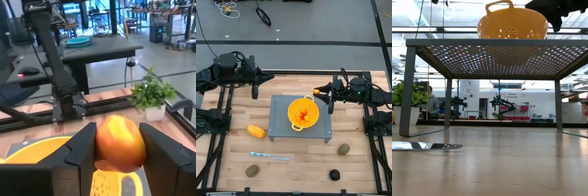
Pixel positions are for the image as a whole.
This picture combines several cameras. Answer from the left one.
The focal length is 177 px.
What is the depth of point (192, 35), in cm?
435.3
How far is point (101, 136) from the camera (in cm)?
9.1
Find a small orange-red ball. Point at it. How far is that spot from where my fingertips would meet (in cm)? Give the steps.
Where the fingertips would meet: at (121, 129), depth ≈ 10.9 cm
Small orange-red ball: at (119, 142), depth ≈ 8.7 cm
Forward = object depth - fingertip depth = 8.7 - 10.9 = -2.2 cm
Right of the fingertips ≈ -0.3 cm
Down from the fingertips ≈ 0.3 cm
Straight-line distance = sqrt(forward^2 + right^2 + down^2) = sqrt((-2.2)^2 + (-0.3)^2 + 0.3^2) = 2.2 cm
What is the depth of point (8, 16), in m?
4.810
